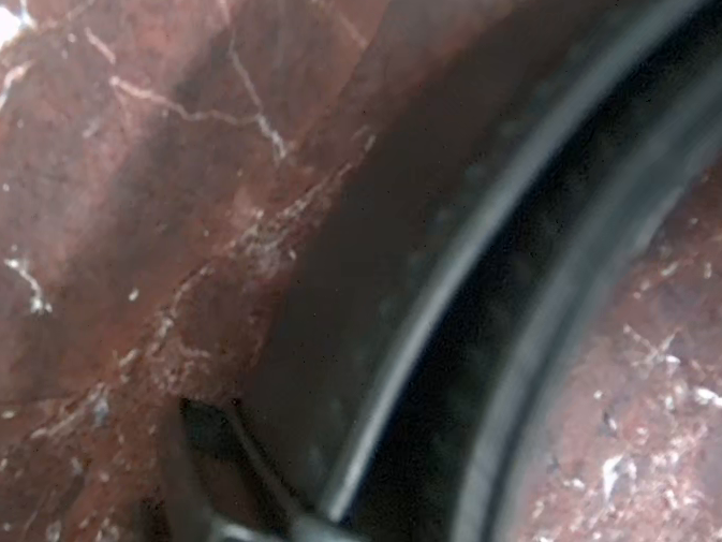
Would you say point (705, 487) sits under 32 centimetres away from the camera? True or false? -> True.
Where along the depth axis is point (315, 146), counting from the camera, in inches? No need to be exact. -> 4 inches from the camera.
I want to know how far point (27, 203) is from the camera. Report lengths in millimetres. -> I'd estimate 87 millimetres.
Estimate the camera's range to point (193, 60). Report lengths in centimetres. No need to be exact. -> Roughly 9 centimetres from the viewpoint.
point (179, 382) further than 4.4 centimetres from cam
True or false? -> True.
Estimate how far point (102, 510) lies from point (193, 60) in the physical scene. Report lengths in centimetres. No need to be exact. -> It's about 6 centimetres.
